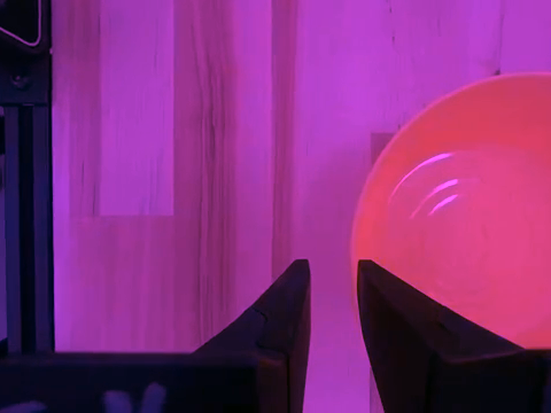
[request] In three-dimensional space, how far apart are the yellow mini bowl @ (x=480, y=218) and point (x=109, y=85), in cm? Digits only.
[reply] 17.3
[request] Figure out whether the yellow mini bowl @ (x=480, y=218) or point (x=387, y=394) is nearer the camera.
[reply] point (x=387, y=394)
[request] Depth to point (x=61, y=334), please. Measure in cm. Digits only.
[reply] 17.0
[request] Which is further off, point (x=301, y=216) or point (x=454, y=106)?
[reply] point (x=301, y=216)
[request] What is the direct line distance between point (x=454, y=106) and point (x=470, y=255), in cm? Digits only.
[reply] 7.1
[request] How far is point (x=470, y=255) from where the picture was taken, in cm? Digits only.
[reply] 15.7
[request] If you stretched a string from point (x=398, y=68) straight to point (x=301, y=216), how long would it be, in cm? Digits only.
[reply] 7.8
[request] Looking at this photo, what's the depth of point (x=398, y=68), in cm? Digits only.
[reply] 16.1
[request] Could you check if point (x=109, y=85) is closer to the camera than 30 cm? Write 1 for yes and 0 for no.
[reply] 1
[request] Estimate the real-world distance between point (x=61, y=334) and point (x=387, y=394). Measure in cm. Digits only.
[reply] 15.1
